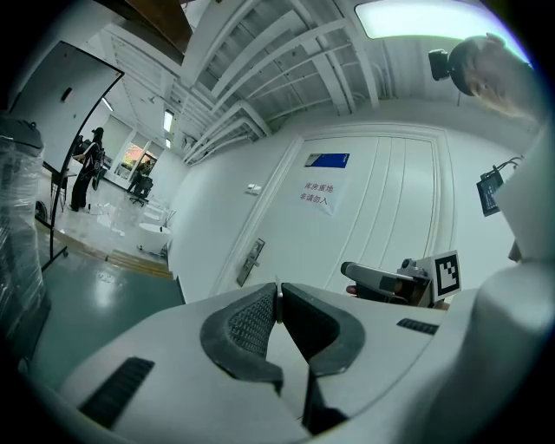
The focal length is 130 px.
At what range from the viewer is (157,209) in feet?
9.523

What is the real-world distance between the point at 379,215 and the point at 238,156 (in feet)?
6.104

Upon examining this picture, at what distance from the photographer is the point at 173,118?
2035mm

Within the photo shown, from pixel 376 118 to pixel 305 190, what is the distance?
0.756 meters

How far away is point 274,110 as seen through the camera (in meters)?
1.399

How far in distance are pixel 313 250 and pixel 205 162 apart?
3753mm

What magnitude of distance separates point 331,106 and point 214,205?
1.710 m

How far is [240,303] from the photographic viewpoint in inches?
2.81

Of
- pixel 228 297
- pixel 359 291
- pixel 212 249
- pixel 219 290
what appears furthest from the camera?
pixel 212 249

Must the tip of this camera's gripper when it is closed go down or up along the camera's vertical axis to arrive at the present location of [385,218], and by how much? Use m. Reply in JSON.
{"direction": "up", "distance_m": 0.066}

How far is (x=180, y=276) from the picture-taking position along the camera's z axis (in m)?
1.464

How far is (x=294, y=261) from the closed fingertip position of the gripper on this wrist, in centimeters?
57.2

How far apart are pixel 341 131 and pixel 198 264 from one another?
1.800 metres

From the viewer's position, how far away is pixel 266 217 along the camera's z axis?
2.952 ft

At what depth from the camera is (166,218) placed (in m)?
3.177

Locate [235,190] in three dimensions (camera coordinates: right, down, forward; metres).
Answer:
(-0.448, -0.329, 1.345)

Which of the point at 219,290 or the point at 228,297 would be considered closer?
the point at 228,297

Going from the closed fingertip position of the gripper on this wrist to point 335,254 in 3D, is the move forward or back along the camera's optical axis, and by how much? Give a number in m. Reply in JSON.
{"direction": "forward", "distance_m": 0.439}

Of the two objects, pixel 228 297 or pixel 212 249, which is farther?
pixel 212 249

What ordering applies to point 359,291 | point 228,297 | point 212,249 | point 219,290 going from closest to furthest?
1. point 228,297
2. point 359,291
3. point 219,290
4. point 212,249

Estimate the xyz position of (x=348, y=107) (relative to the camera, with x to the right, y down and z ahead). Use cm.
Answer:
(56.0, -90.4, 76.5)

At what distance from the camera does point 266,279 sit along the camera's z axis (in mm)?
707

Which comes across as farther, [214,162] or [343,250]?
[214,162]

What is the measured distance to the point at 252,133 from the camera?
1.535m

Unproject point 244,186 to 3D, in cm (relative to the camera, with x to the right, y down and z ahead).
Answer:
(-32.9, -34.0, 125.4)

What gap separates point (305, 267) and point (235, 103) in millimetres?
1660

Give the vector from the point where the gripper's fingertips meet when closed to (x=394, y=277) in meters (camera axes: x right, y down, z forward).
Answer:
(0.150, 0.022, 0.024)
